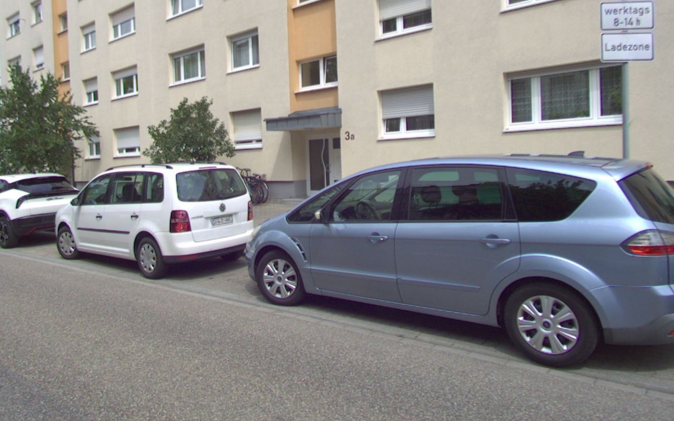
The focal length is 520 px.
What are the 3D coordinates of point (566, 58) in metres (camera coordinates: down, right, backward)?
(-3.29, 5.01, -12.02)

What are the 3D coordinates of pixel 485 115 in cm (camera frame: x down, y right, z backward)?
(-228, 356, -1310)

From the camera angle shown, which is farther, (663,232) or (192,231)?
(192,231)

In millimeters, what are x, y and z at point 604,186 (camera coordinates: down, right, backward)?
(-185, 1958, -4136)

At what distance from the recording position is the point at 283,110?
672 inches

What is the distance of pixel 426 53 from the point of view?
13812 millimetres

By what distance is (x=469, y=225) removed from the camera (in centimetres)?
457

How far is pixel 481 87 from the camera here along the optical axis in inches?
515

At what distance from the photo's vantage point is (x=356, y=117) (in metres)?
15.4

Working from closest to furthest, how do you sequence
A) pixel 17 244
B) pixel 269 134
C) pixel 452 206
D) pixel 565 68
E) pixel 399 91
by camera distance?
pixel 452 206, pixel 17 244, pixel 565 68, pixel 399 91, pixel 269 134

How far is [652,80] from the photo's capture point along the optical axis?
1107cm

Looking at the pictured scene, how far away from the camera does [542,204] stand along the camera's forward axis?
14.2ft

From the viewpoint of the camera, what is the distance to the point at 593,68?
1180 centimetres

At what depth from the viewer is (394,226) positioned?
496cm

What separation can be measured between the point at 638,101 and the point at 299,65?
971 cm

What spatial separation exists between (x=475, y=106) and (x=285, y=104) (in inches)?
251

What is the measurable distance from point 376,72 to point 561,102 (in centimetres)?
477

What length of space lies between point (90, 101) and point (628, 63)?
2318 centimetres

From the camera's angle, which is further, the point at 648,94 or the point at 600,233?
the point at 648,94

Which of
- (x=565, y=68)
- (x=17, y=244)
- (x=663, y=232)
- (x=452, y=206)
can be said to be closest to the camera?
(x=663, y=232)

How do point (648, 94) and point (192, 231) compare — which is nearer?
point (192, 231)

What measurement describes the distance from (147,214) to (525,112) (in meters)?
9.62

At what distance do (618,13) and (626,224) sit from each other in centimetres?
338
